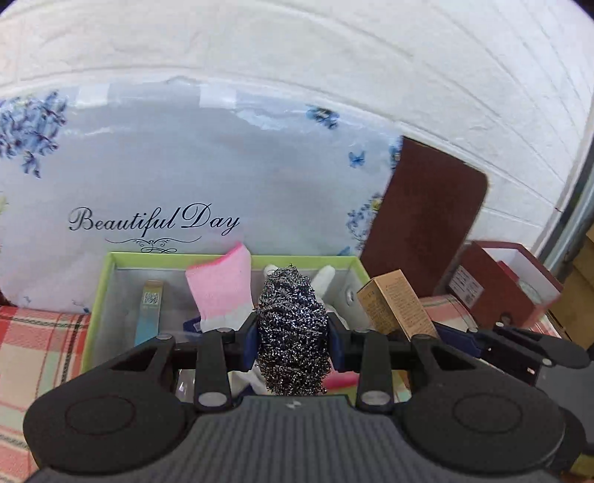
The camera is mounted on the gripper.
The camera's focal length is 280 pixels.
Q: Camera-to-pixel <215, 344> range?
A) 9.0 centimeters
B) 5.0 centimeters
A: A)
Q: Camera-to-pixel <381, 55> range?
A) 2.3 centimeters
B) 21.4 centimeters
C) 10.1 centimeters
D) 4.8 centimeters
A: B)
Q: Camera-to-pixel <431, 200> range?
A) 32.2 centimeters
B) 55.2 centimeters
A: A)
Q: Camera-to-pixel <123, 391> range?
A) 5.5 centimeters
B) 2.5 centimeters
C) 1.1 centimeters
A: A)
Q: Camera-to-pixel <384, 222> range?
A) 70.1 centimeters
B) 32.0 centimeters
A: B)
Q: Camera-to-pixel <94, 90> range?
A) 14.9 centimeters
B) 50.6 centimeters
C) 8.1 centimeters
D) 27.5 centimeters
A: A)
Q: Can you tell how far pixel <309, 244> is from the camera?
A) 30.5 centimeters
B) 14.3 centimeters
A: A)
